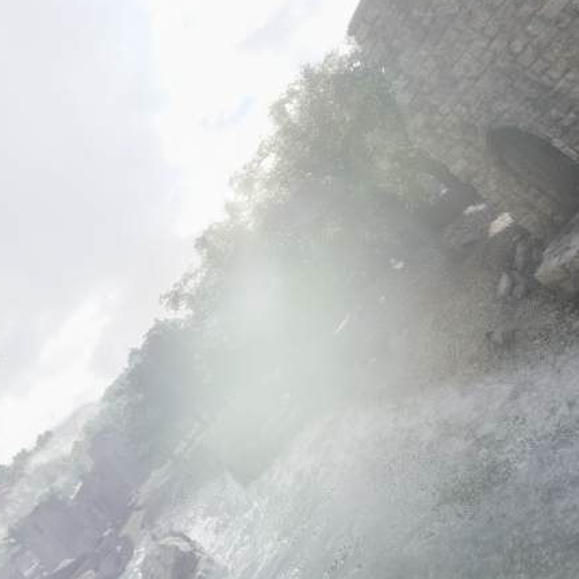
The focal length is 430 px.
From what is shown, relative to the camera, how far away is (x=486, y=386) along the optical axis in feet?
49.5

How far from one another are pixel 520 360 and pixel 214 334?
2638 centimetres

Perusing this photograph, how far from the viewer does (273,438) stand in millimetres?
28756

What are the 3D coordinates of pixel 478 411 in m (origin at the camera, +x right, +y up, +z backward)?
(5.84, -3.75, -14.83)

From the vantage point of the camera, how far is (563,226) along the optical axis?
48.9ft

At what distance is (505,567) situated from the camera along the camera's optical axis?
10.7 meters

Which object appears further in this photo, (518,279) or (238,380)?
(238,380)

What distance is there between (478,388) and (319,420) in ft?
40.5

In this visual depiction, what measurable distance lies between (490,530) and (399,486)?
14.8 feet

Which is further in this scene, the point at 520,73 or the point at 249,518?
the point at 249,518

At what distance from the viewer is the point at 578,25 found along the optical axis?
1115 centimetres

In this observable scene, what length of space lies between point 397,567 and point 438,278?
534 inches

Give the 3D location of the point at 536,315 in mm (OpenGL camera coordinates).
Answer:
(7877, -741, -15069)

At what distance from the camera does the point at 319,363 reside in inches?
1248

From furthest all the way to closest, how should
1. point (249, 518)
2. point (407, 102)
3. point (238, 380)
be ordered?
point (238, 380) > point (249, 518) > point (407, 102)

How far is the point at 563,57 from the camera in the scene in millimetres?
11786

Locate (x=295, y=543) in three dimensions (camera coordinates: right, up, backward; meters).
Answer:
(0.12, -10.83, -20.12)

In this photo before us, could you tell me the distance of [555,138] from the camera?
43.4ft

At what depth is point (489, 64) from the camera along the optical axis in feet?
42.1

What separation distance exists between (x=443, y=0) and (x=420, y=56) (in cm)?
169

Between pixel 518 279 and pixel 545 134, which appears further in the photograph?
pixel 518 279

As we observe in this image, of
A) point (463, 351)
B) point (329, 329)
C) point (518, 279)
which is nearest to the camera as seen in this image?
point (518, 279)

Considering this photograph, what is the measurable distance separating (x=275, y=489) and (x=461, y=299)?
49.7 ft
